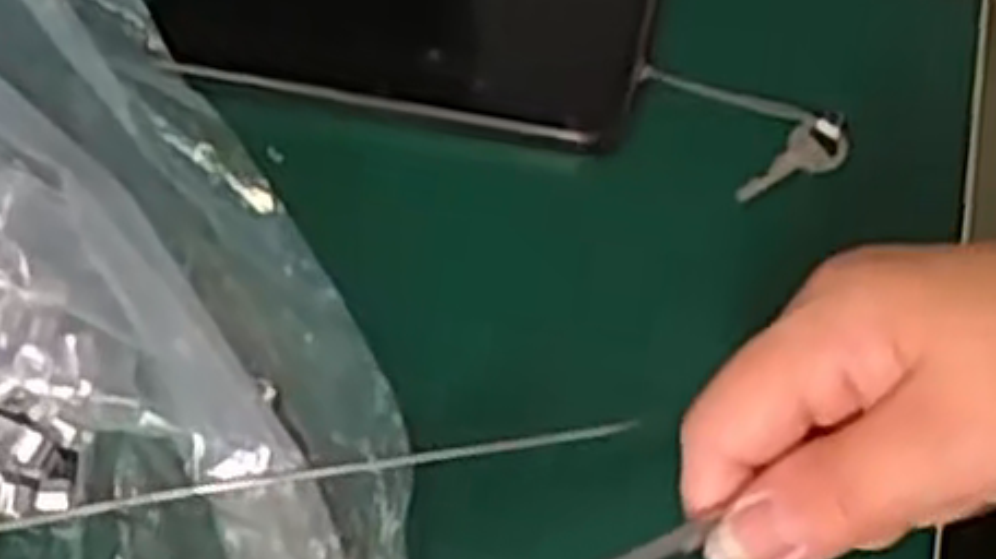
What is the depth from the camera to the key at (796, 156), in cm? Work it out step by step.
Edges: (642, 82), (850, 139)
True size across the view ≈ 6.6 cm
Apparent size = √((850 − 642)² + (139 − 82)²) = 216 px
Focal length ≈ 1520 px
Distance from the camera = focal length × true size / apparent size = 1520 × 6.6 / 216 = 46.4 cm
